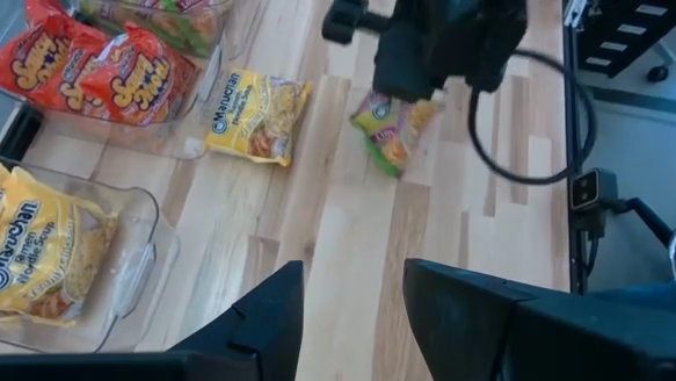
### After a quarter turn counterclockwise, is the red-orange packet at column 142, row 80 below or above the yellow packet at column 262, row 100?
below

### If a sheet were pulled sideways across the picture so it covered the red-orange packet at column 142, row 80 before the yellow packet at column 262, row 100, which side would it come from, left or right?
left

